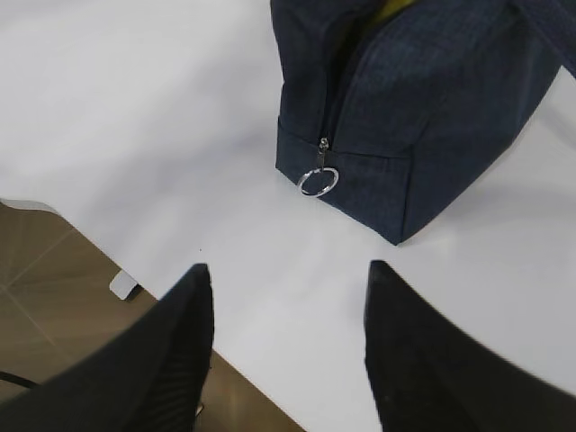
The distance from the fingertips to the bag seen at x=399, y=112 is 14.8 centimetres.
